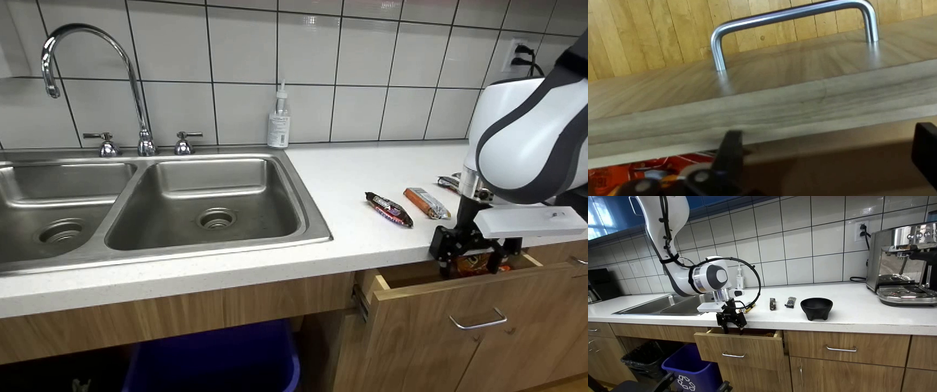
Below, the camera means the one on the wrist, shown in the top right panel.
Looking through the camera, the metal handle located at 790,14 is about 21.7 centimetres away.
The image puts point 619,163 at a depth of 17.4 centimetres.
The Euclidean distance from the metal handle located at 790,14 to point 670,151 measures 11.7 centimetres.
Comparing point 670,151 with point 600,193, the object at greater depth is point 600,193.
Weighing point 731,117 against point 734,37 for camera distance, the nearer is point 731,117.
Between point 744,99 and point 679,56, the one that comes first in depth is point 744,99.
